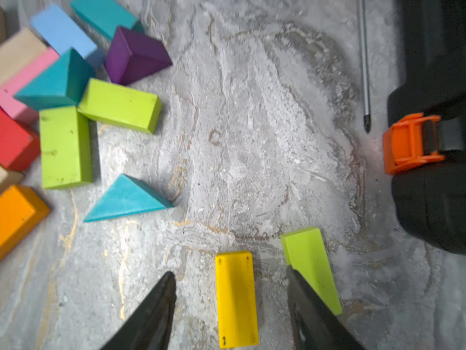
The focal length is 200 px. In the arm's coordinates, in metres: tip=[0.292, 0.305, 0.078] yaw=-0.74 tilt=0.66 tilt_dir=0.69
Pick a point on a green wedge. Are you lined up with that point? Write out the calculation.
Green wedge: at (309, 263)
Where the gripper would land, going straight down: (226, 256)
Offset right in the image: about 0.066 m
Offset up in the image: about -0.005 m
Image right, in the arm's axes = (cos(yaw), sin(yaw)) = (cos(-0.74), sin(-0.74)) = (0.738, -0.674)
Image up, in the arm's axes = (-sin(yaw), cos(yaw)) = (0.674, 0.738)
Move = offset right * image right + offset up * image up = 0.066 * (0.738, -0.674) + (-0.005) * (0.674, 0.738) = (0.045, -0.048) m
Target = tip + move = (0.292, 0.305) + (0.045, -0.048) = (0.337, 0.257) m
Length of the move = sqrt(0.045^2 + (-0.048)^2) = 0.066 m
Lined up (within 0.02 m)? 0.066 >= 0.02, so no
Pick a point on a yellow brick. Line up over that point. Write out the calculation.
Yellow brick: at (236, 299)
Where the gripper would land, going straight down: (226, 256)
Offset right in the image: about 0.008 m
Offset up in the image: about -0.028 m
Image right, in the arm's axes = (cos(yaw), sin(yaw)) = (cos(-0.74), sin(-0.74)) = (0.738, -0.674)
Image up, in the arm's axes = (-sin(yaw), cos(yaw)) = (0.674, 0.738)
Move = offset right * image right + offset up * image up = 0.008 * (0.738, -0.674) + (-0.028) * (0.674, 0.738) = (-0.013, -0.026) m
Target = tip + move = (0.292, 0.305) + (-0.013, -0.026) = (0.279, 0.279) m
Length of the move = sqrt((-0.013)^2 + (-0.026)^2) = 0.029 m
Lined up already (within 0.02 m)? 0.029 >= 0.02, so no
